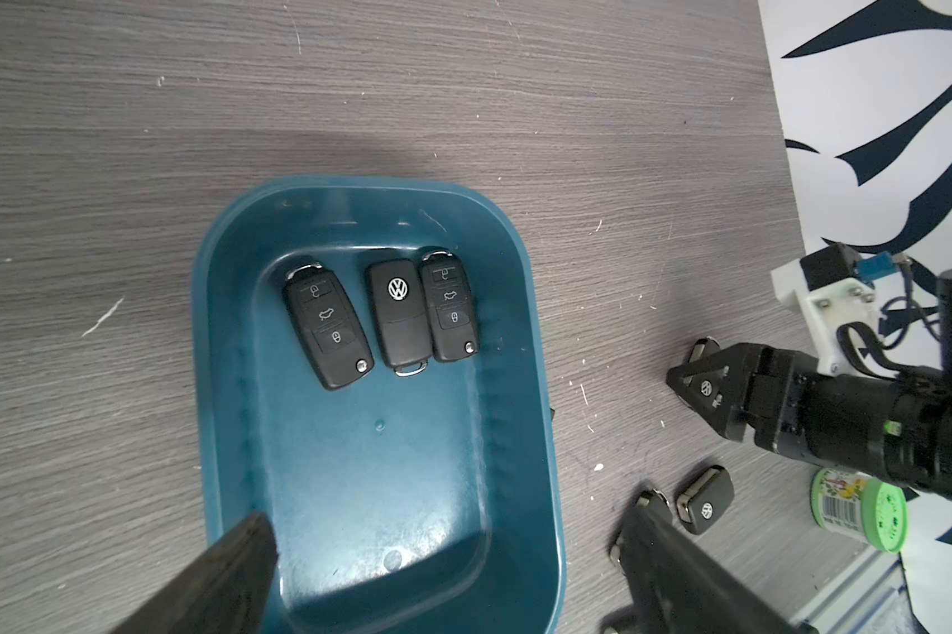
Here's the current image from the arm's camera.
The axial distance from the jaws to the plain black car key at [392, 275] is 15.3 centimeters.
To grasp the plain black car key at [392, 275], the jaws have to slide left.
